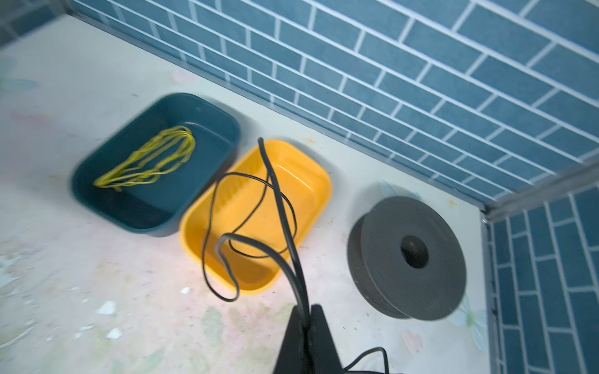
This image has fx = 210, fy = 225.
Question: How far off is the spot at pixel (415, 21) from the spot at pixel (65, 137)? Use cm.
Answer: approx. 63.2 cm

Question: what is distance of the spot at pixel (65, 137) to the camera
Use cm.
Answer: approx. 38.7 cm

Question: Report the depth value at the spot at pixel (139, 152). Use cm.
Answer: approx. 34.9 cm

Question: The spot at pixel (515, 355) vs the spot at pixel (415, 21), which is nearer the lens?
Answer: the spot at pixel (415, 21)

Question: Estimate depth: the spot at pixel (426, 159). Use cm.
Answer: approx. 52.7 cm

